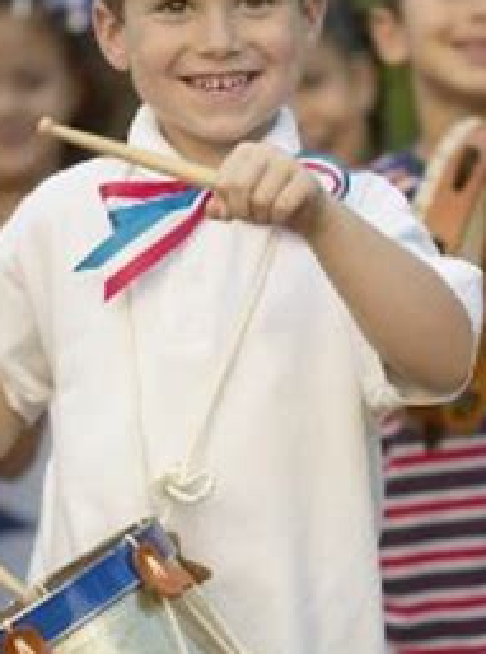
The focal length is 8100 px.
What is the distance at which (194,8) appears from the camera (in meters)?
9.09

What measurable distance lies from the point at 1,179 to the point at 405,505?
281 cm

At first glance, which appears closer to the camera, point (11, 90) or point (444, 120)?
point (444, 120)

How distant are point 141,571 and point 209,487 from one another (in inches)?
16.9

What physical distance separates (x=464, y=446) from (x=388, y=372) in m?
2.88

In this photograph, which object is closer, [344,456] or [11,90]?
[344,456]

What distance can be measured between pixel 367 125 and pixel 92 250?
19.4ft

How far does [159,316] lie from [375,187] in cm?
34

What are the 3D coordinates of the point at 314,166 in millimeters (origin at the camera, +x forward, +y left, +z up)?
(9114, -80, 180)

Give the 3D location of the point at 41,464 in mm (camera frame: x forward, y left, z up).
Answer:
(13796, 342, -234)

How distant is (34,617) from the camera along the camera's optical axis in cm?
850

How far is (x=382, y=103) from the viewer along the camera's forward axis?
50.0 feet

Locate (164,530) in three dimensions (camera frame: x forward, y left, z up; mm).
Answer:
(8607, 84, -216)

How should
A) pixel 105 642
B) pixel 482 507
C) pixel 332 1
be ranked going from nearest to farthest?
pixel 105 642 → pixel 482 507 → pixel 332 1

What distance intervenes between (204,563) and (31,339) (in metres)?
0.53

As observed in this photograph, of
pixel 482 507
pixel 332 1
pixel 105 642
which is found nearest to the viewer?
pixel 105 642

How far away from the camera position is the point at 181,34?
9078 millimetres

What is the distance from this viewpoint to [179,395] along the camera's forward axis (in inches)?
354

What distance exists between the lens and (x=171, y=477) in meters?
8.89

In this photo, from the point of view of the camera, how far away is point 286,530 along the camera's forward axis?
29.5 ft

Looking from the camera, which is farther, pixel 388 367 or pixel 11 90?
pixel 11 90

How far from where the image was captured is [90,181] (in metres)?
9.32

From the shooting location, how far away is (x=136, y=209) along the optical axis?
906cm
